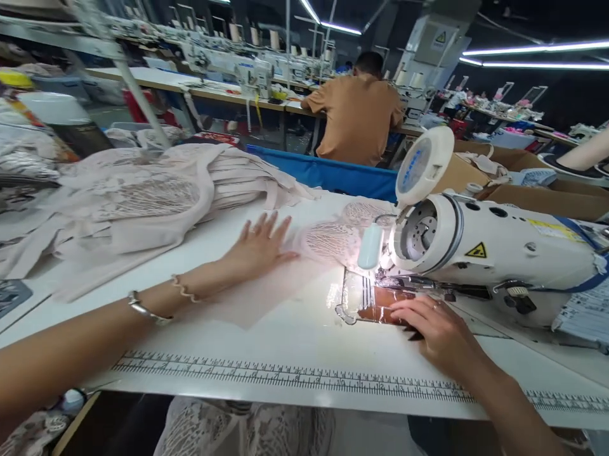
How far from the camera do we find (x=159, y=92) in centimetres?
190.4

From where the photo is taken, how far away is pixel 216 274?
0.909 feet

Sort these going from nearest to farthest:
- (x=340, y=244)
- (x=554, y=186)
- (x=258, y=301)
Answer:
(x=258, y=301), (x=340, y=244), (x=554, y=186)

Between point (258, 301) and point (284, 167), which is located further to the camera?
point (284, 167)

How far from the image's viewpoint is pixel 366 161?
118.0 centimetres

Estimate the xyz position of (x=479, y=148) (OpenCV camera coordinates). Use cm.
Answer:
(59.0, -35.8, 59.6)

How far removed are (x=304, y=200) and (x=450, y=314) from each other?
1.404ft

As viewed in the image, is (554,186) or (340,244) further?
(554,186)

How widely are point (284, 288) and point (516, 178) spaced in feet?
2.896

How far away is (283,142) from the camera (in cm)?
191.8

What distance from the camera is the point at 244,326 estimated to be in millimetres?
293

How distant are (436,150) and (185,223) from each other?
40.1 centimetres

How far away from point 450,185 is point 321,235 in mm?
365

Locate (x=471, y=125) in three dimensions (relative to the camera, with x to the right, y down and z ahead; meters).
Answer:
(4.105, -3.389, 4.371)

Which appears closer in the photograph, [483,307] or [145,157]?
[483,307]

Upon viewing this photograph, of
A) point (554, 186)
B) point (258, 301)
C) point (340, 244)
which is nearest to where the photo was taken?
point (258, 301)

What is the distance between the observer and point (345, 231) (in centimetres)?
42.1

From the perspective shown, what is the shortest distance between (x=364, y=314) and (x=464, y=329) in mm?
137

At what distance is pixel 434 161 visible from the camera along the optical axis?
175 millimetres

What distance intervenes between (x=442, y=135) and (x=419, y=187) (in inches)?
2.61

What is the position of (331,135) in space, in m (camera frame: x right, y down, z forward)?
(0.165, -0.719, 1.160)

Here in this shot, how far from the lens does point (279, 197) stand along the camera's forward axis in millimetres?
510

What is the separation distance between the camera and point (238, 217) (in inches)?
18.50
